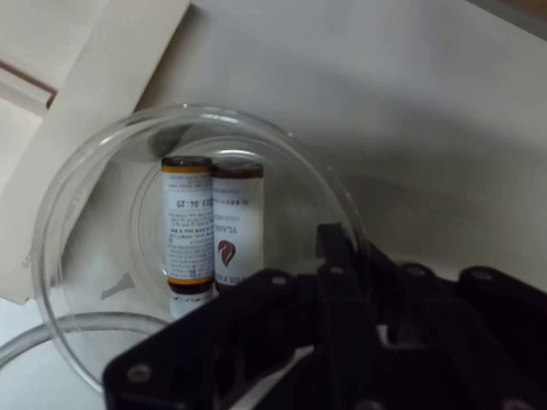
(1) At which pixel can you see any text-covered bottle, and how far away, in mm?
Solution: [190, 227], 155 mm
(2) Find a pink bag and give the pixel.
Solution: I don't see the pink bag anywhere in the frame.
